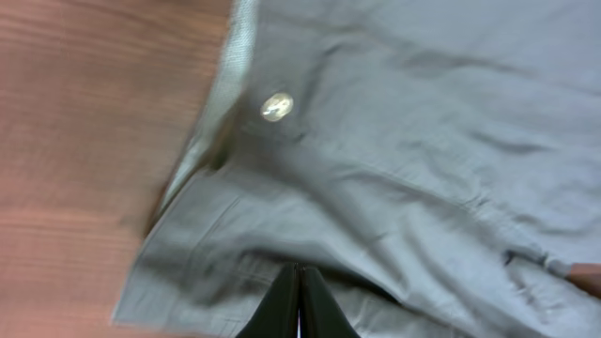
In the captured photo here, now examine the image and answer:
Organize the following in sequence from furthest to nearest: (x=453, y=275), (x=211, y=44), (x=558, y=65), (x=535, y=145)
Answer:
(x=453, y=275) > (x=535, y=145) > (x=558, y=65) > (x=211, y=44)

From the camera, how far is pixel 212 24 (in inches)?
7.09

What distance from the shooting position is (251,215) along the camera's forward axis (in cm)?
25.1

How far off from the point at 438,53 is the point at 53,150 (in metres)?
0.272

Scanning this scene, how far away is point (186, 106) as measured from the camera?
204 mm

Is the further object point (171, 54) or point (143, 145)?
point (143, 145)

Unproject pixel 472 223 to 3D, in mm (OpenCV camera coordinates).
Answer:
(155, 49, 275)

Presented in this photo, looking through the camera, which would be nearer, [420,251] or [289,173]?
[289,173]

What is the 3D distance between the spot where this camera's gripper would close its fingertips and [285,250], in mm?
168

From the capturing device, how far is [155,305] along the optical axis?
217 millimetres

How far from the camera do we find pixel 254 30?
0.184 meters

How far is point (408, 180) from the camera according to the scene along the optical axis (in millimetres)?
248

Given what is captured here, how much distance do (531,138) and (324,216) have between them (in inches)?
6.85

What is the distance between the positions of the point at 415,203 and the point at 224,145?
0.536 ft

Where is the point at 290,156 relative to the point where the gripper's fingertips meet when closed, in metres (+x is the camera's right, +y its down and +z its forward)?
(-0.008, -0.044, 0.134)

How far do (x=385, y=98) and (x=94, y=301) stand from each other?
32.7cm

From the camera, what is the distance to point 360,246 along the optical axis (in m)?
0.251

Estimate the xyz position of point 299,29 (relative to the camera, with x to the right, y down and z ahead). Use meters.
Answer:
(-0.002, -0.086, 0.185)

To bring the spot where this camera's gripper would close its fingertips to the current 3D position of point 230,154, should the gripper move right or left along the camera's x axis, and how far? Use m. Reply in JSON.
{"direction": "left", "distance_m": 0.052}

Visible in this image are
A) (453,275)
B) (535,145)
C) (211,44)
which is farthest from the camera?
(453,275)

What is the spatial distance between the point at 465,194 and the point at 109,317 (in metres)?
0.364

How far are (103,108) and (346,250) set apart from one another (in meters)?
0.205

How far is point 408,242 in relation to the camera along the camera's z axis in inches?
10.27

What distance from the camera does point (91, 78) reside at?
7.48 inches

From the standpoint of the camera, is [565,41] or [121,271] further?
[121,271]

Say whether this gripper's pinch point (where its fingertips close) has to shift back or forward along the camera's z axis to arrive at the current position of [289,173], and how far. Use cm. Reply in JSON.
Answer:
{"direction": "forward", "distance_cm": 13.9}

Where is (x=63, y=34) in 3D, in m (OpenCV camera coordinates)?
(-0.140, -0.079, 0.176)
